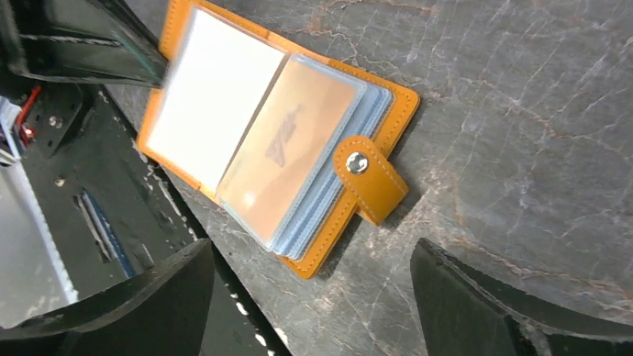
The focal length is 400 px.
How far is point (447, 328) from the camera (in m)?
0.11
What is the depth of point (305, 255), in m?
0.20
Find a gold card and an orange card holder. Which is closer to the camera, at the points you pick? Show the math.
Gold card: at (305, 105), depth ~ 20.4 cm
Orange card holder: at (373, 193), depth ~ 17.3 cm
Depths: 17.3 < 20.4
Closer: orange card holder
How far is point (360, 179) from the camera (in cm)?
17.2
